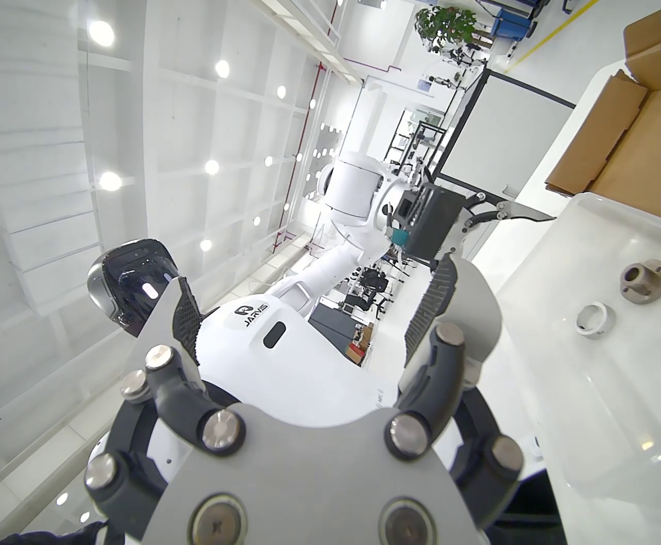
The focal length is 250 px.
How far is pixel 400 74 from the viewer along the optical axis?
553.8 cm

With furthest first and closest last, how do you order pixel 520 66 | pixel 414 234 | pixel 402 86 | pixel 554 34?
pixel 402 86, pixel 520 66, pixel 554 34, pixel 414 234

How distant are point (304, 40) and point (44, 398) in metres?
8.660

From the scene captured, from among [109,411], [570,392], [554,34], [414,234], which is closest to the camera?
[414,234]

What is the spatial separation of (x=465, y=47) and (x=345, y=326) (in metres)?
5.675

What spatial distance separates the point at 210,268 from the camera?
19.724 feet

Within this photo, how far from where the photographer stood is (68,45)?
2.447 metres

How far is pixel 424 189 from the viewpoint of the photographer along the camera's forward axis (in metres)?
0.227

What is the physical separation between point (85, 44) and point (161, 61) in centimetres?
89.9

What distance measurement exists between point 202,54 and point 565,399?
17.214 ft

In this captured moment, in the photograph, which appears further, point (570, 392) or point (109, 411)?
point (109, 411)

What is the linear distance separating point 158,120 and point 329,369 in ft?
14.892

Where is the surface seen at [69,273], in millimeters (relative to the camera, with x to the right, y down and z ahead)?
(-3780, 142, 3694)

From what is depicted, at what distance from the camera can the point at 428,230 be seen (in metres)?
0.223

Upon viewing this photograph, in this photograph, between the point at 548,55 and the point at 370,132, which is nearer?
the point at 548,55

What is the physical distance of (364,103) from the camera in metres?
6.111

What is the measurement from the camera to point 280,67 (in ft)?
16.889

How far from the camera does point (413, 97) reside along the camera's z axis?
5.611 metres

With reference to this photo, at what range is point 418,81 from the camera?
544.2 centimetres

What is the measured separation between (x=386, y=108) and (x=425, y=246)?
704.0 centimetres

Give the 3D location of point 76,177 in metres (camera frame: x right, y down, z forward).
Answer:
(-3.219, -1.158, 3.211)

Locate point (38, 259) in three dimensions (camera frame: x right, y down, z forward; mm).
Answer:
(-3817, -58, 3256)

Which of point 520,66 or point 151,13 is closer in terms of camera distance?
point 151,13
